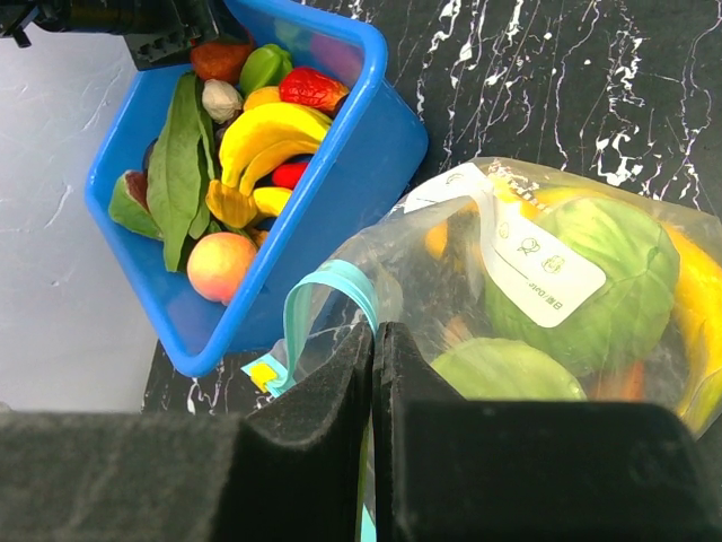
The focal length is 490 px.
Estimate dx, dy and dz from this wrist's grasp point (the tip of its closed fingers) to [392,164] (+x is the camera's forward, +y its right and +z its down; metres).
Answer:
(0.271, 0.022, -0.110)

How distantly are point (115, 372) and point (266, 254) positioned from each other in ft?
1.463

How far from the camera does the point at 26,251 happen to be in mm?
611

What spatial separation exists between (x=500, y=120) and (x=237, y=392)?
15.57 inches

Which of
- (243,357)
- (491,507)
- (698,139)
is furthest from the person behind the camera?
(243,357)

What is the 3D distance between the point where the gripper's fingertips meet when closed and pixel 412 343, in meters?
0.025

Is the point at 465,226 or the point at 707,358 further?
the point at 707,358

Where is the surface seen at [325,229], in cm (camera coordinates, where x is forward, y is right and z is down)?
(40.4, -2.8, -3.4)

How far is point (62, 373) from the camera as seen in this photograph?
2.125ft

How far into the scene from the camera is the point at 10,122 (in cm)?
59.1

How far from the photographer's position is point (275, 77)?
0.566m

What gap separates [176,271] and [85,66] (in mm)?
321

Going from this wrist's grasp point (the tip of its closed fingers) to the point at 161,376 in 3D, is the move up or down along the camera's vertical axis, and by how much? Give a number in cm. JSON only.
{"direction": "down", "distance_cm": 12.1}

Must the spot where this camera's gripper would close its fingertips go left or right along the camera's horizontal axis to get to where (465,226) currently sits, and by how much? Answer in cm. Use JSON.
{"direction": "right", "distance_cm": 3.8}

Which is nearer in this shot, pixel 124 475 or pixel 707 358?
pixel 124 475

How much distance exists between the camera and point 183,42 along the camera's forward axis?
1.648ft

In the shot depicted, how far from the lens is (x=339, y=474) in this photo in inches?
3.02

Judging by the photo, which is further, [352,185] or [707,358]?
[352,185]

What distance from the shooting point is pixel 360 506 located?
4.27 inches

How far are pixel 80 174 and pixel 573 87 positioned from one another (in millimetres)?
588

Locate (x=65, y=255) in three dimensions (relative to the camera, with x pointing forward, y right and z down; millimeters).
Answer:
(641, -367, -19)

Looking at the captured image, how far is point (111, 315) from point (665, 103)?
67.9 cm

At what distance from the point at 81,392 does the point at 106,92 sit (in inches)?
15.40

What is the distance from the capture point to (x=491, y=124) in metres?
0.416

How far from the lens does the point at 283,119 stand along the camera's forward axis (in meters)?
0.462

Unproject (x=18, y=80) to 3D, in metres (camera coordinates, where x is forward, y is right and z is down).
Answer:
(0.593, -0.391, -0.218)

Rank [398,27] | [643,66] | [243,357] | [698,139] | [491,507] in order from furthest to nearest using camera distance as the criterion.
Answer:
[243,357] > [398,27] > [643,66] > [698,139] > [491,507]
